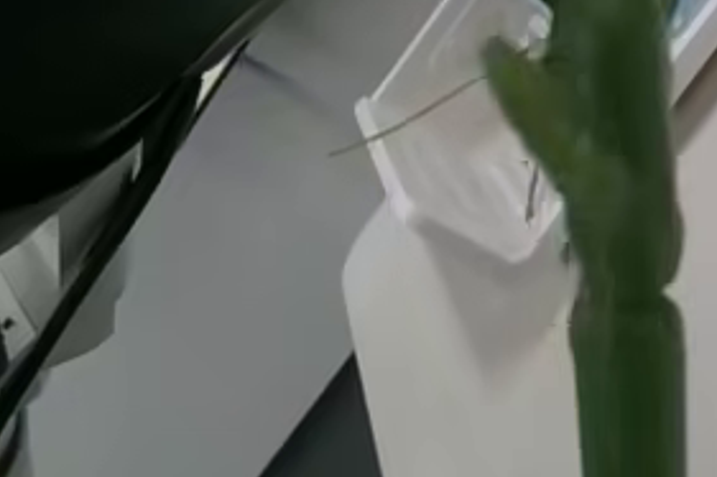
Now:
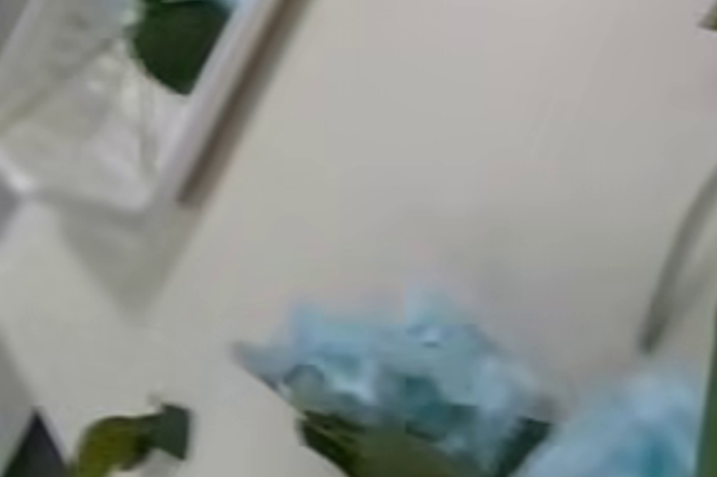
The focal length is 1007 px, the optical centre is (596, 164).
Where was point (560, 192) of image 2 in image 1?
out of view
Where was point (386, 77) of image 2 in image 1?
out of view
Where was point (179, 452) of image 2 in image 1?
out of view
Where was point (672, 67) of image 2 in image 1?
out of view
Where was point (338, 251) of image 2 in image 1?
out of view
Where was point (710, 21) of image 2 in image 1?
out of view
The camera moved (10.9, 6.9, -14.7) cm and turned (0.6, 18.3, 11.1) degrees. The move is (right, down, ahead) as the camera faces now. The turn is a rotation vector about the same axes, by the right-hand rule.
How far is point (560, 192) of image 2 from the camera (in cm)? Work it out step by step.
Same point in image 1: out of view, so can't triangulate
Depth ≈ 54.5 cm
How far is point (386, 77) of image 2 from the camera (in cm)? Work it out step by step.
Same point in image 1: out of view, so can't triangulate
Depth ≈ 70.2 cm
